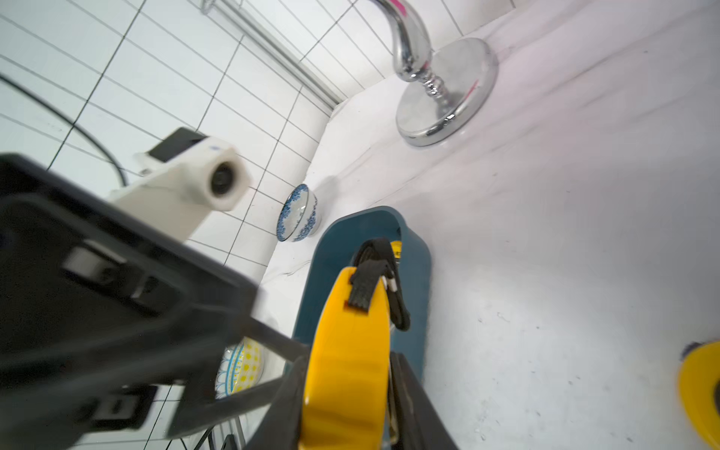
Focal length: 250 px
the spot at pixel (635, 235) camera range (centimeters): 17.0
the spot at pixel (320, 198) camera range (centimeters): 58.1
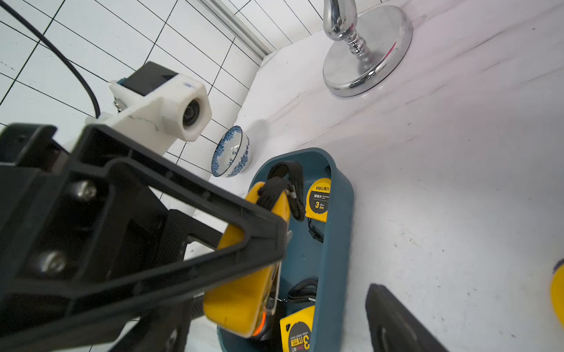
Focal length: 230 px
the spot at pixel (405, 137) camera range (centimeters): 28.8
the spot at pixel (303, 134) camera range (centimeters): 43.9
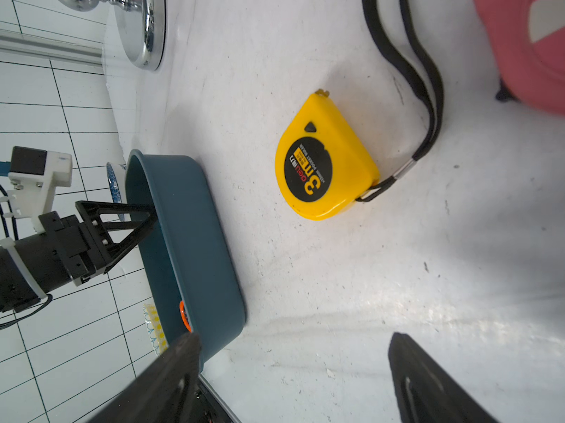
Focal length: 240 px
the spot at pixel (292, 155) camera range (centimeters): 14.2
the spot at pixel (184, 103) camera range (centimeters): 30.6
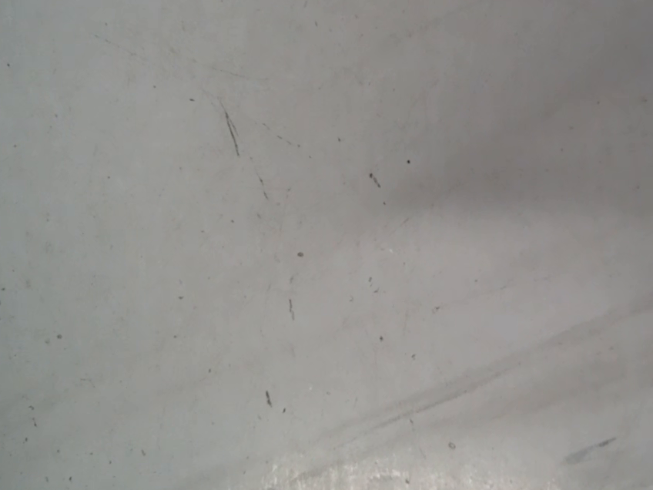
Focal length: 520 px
the spot at pixel (65, 252) camera range (centimeters): 21.5
the spot at pixel (289, 326) camera range (centimeters): 17.9
